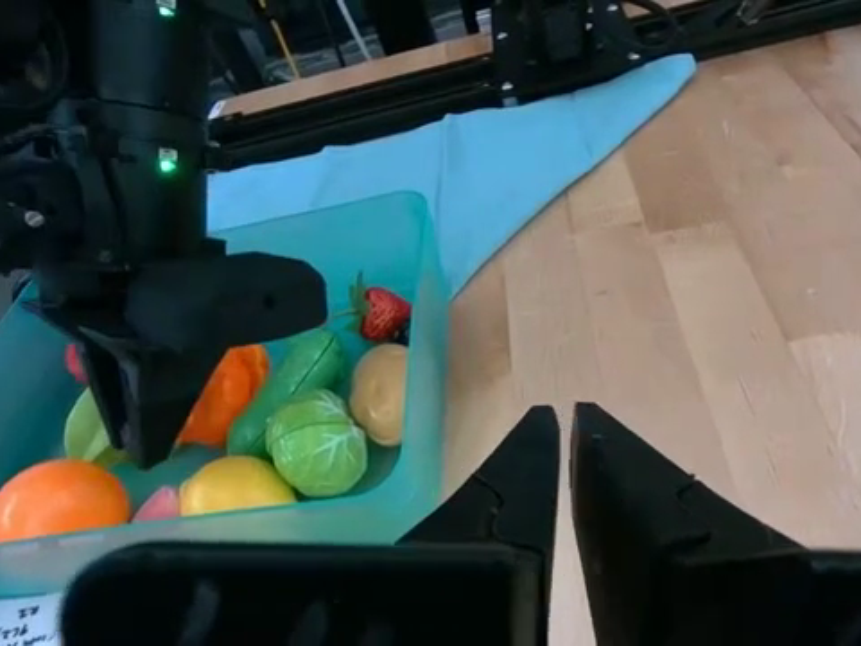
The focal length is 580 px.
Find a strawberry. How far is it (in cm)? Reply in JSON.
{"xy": [381, 305], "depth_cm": 32.7}
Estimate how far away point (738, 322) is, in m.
0.302
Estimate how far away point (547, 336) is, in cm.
32.5
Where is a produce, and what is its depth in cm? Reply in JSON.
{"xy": [316, 440], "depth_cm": 26.0}
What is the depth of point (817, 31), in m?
0.471
